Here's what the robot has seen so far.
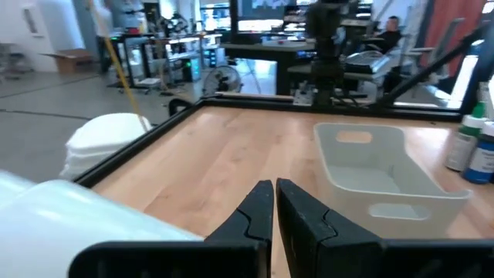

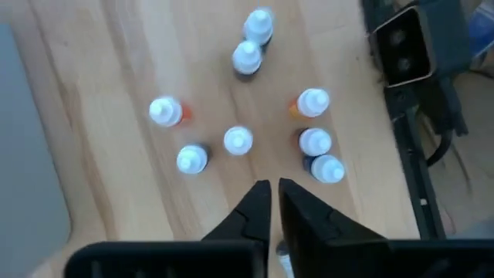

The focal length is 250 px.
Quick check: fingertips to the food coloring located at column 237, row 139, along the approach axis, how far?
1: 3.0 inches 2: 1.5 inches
2
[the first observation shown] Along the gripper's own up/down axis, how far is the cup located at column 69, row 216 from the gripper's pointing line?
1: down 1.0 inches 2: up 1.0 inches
1
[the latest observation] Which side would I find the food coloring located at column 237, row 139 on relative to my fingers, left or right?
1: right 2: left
2
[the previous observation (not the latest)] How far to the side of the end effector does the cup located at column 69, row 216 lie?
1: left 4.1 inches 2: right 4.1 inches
1
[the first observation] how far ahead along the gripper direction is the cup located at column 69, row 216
0.5 inches.
